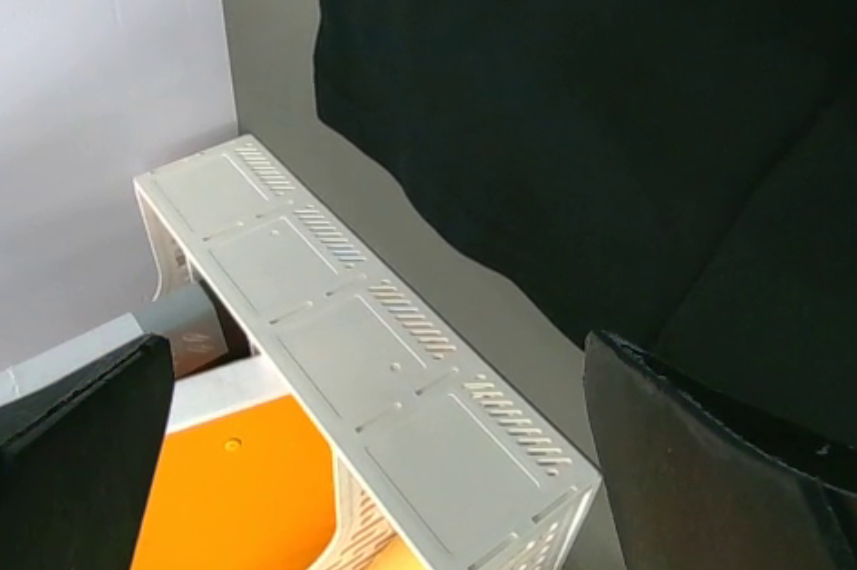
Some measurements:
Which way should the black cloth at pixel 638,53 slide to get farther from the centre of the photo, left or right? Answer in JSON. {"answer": "right"}
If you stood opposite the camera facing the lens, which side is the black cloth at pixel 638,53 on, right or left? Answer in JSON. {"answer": "left"}
